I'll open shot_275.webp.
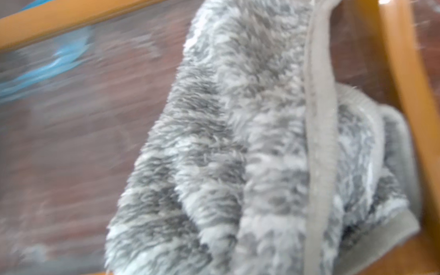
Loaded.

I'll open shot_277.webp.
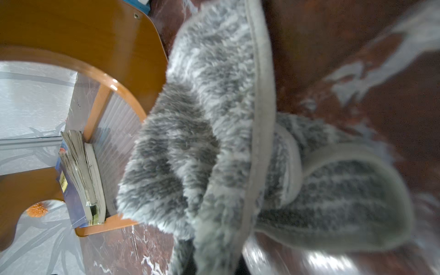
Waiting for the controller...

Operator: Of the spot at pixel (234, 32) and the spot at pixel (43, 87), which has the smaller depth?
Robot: spot at pixel (234, 32)
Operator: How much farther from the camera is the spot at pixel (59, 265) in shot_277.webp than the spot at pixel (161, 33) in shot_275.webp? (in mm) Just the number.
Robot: 404
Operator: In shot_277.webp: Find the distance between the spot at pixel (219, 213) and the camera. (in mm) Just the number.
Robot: 66
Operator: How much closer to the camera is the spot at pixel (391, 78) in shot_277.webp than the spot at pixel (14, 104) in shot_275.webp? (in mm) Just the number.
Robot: 160
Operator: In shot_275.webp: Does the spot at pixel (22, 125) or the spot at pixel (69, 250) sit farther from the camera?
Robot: spot at pixel (22, 125)
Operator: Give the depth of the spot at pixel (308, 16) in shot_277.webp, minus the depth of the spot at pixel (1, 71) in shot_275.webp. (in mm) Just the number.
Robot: -159
